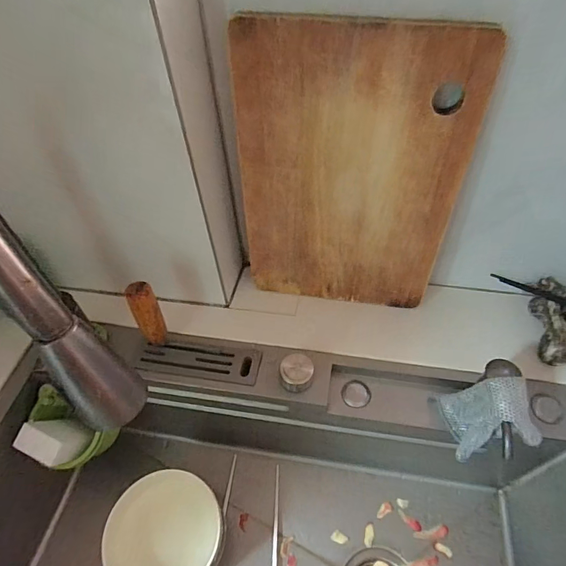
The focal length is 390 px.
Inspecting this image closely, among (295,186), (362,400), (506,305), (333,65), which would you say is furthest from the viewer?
(506,305)

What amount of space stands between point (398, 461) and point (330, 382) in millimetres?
218

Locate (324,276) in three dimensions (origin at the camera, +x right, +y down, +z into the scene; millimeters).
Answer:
(59, -9, 558)

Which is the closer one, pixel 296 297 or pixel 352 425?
pixel 352 425

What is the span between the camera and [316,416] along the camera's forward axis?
1.660 ft

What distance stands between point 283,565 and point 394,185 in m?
0.538

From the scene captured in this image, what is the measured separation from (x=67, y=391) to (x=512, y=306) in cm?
58.4

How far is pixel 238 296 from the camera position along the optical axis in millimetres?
600

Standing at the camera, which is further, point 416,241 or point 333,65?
point 416,241

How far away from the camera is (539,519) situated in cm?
49.6

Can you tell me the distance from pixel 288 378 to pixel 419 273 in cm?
22.4

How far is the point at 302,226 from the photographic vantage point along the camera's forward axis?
1.670 feet

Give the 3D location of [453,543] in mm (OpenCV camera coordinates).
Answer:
(251, 383, 547)

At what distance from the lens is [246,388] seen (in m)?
0.513

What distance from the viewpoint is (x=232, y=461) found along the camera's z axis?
63.4 centimetres

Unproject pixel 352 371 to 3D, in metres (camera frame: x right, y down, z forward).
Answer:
(0.096, 0.121, 0.528)

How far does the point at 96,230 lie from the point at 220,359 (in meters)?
0.229

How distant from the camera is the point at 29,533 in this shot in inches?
21.68

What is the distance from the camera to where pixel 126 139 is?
45.7cm

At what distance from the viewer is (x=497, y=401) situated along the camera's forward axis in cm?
39.1

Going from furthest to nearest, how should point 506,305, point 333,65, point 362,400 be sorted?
point 506,305
point 362,400
point 333,65

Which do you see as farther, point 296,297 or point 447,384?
point 296,297
